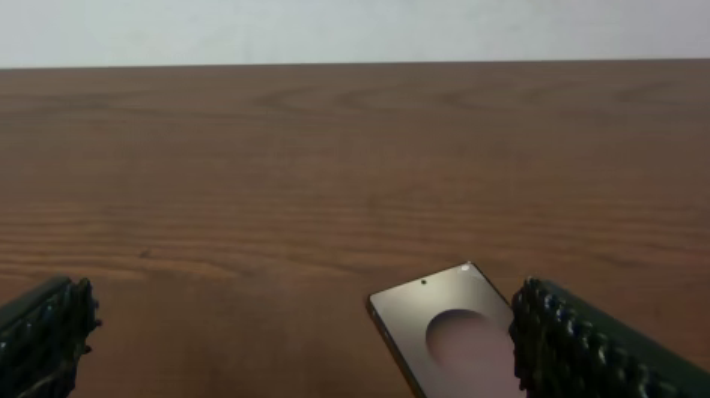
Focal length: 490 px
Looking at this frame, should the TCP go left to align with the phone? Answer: No
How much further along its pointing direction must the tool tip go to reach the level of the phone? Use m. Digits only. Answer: 0.138
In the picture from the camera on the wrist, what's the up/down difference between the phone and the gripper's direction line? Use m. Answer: 0.148 down
